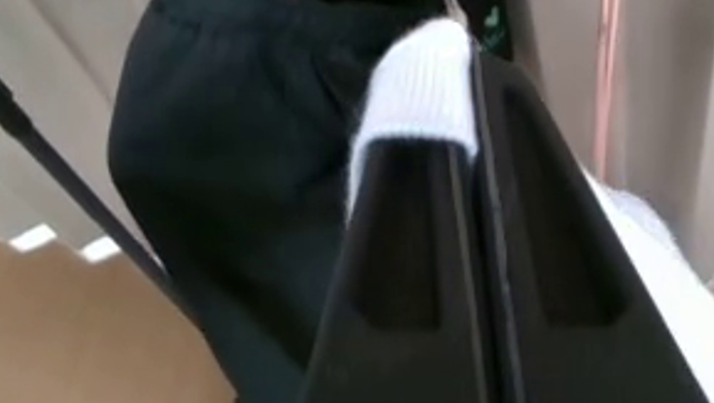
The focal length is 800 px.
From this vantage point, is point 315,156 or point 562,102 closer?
point 315,156

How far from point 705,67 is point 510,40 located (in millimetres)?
208

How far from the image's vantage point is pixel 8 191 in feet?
4.89

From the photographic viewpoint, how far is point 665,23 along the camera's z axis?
0.83m

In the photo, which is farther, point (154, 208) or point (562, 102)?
point (562, 102)

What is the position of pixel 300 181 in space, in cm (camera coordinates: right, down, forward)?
(-3.7, -1.4, 53.5)

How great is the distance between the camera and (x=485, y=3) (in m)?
0.78

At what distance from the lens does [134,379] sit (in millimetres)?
1517

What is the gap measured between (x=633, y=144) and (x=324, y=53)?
26.34 inches

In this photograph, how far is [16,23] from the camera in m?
1.02

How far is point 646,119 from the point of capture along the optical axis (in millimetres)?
984

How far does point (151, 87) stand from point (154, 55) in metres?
0.02

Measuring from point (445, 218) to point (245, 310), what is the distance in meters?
0.52

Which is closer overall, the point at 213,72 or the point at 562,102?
the point at 213,72

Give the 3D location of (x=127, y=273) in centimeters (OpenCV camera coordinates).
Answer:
(-45.3, 13.8, 165.1)

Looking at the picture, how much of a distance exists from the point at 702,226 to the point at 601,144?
0.23m

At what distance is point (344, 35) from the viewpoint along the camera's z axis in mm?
500

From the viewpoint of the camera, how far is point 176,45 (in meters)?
0.46

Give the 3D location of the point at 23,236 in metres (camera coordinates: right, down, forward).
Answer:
(-0.660, 0.065, 1.654)

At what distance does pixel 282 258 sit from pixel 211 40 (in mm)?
184

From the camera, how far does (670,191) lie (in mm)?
1066
